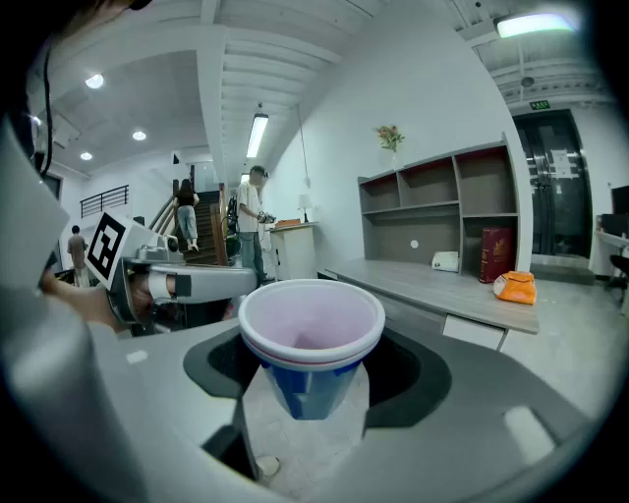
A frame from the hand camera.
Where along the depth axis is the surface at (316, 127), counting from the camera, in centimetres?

Depth: 146.0 centimetres.

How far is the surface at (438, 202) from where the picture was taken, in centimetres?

It's roughly 57.1 centimetres from the lens.

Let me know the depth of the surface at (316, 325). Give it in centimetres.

It's roughly 9.7 centimetres from the lens.

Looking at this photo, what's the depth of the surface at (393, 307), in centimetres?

Looks like 54.4 centimetres.

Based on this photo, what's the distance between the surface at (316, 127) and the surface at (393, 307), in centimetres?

Around 193.0 centimetres.

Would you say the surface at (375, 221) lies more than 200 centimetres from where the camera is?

No.

